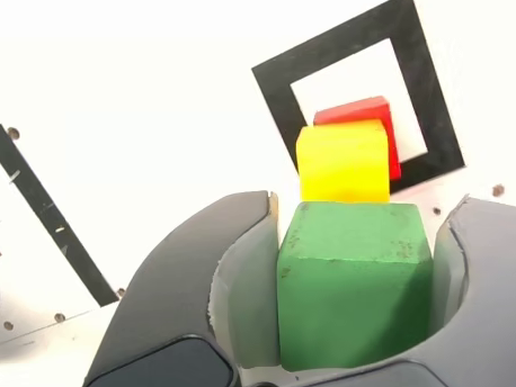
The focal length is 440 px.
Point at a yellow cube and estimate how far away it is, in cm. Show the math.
Location: (343, 163)
Endpoints: (298, 163), (388, 161)
Apparent size = sqrt((388 - 298)^2 + (163 - 161)^2) = 90 px
Real size ≈ 3.9 cm
Depth = focal length * real size / apparent size = 440 * 3.9 / 90 = 19.1 cm
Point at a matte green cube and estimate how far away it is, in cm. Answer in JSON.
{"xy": [353, 318], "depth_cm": 10.9}
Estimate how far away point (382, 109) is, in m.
0.22
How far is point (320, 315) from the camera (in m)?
0.11
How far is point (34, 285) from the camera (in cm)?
34.6
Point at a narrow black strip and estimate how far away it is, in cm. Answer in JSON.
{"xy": [2, 146], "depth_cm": 30.1}
